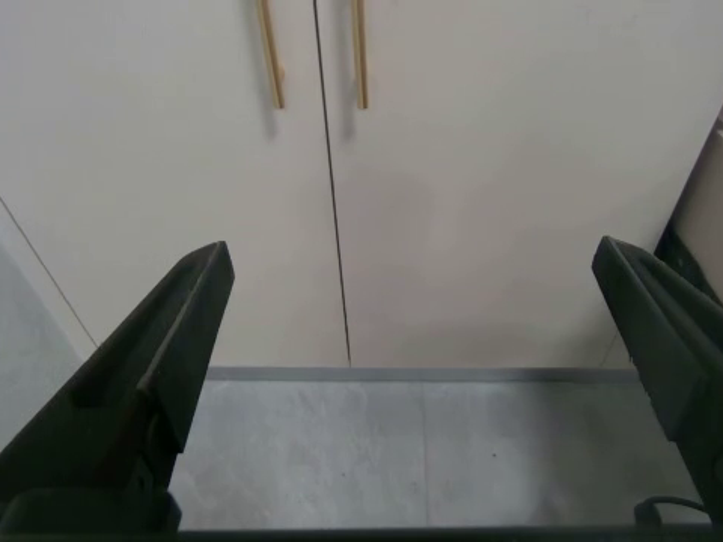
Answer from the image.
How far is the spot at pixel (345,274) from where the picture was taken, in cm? It's about 66.9 centimetres away.
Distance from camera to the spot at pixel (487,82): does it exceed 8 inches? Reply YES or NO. YES.
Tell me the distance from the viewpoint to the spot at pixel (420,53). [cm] The depth is 46.9 centimetres.
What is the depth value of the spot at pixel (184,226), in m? Around 0.624 metres.
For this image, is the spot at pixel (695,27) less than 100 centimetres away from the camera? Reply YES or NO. YES.
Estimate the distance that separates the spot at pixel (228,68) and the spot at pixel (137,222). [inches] I get 9.6 inches.
